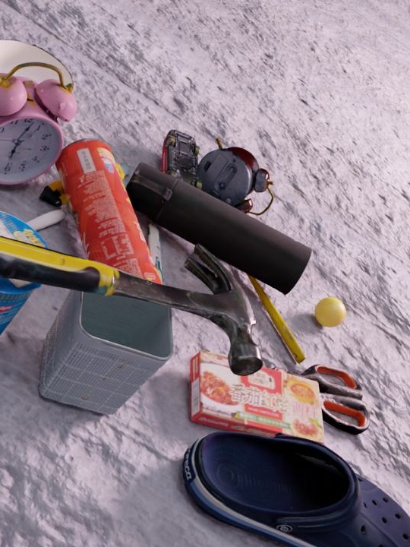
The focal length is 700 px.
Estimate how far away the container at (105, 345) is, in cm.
64.2
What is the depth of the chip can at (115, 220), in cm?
77.5
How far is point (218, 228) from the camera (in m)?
0.84
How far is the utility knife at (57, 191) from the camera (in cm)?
88.1
